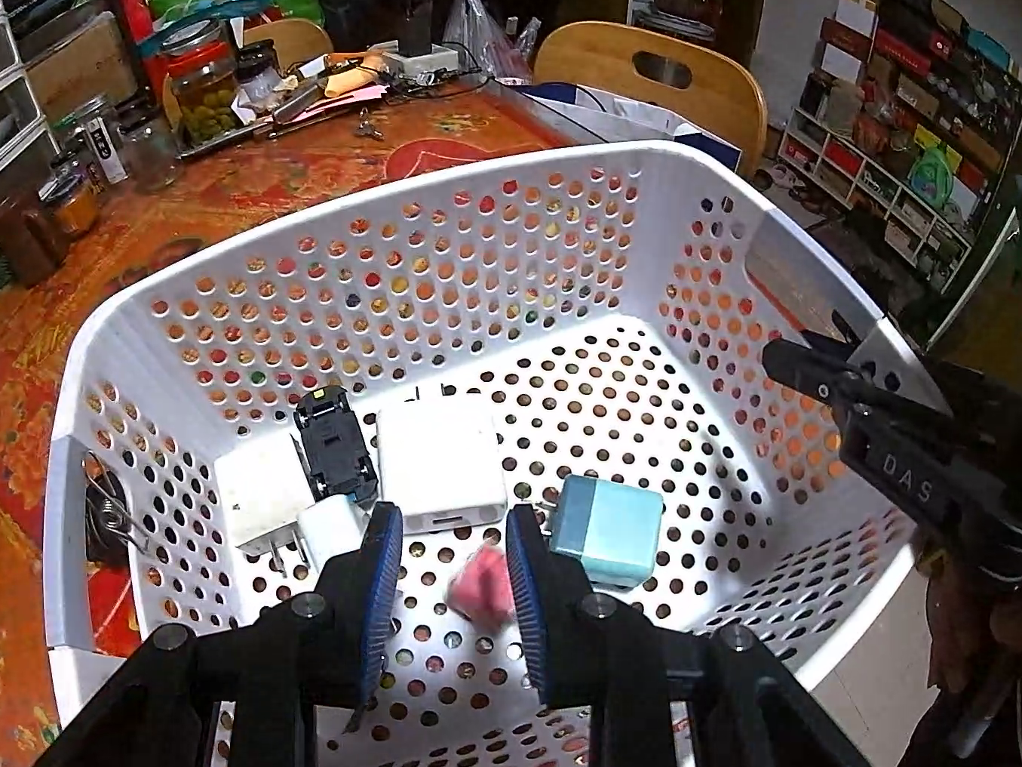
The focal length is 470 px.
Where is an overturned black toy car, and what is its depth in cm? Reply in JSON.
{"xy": [337, 454], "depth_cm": 21.7}
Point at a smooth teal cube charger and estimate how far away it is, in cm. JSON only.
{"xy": [609, 529], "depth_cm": 18.1}
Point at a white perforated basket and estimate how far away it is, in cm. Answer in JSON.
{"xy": [707, 178], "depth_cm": 18.8}
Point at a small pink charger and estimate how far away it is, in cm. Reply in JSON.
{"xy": [484, 586], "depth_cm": 16.6}
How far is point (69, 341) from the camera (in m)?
0.328
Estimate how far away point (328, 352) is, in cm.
22.8
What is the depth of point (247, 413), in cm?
23.3
